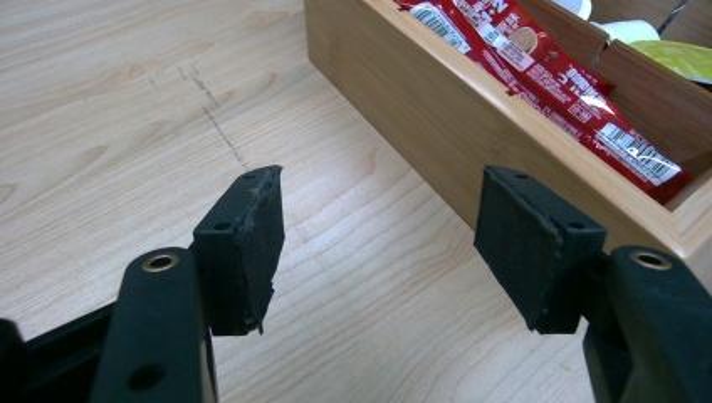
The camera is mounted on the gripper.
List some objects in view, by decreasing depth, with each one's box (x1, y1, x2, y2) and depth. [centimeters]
1. white plastic object: [593, 20, 660, 44]; 19.5 cm
2. wooden box: [306, 0, 712, 289]; 16.9 cm
3. red snack packet: [408, 0, 688, 203]; 16.8 cm
4. green packet: [628, 40, 712, 84]; 16.3 cm

